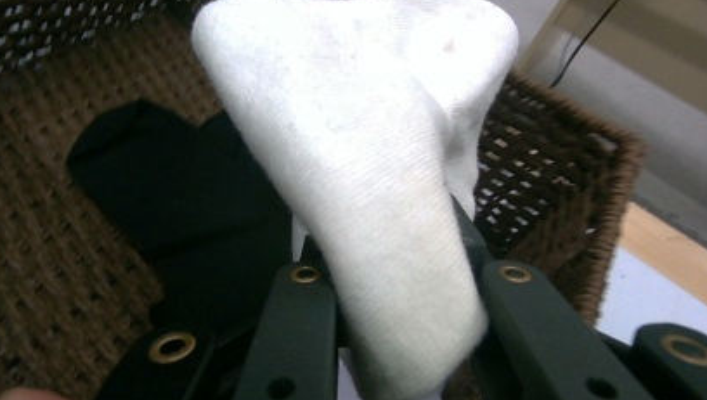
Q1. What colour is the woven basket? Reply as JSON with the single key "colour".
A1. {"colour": "brown"}

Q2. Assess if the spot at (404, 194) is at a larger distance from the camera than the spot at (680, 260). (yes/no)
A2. no

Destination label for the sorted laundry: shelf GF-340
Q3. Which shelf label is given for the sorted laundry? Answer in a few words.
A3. Shelf GF-340

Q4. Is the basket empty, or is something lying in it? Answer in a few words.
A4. Not empty, a dark cloth item inside

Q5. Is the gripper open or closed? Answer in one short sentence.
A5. The gripper is closed on a white sock.

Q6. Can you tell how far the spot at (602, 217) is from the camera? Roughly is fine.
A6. 7 inches

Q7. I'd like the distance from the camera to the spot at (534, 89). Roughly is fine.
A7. 8 inches

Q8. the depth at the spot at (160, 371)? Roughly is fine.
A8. 2 inches

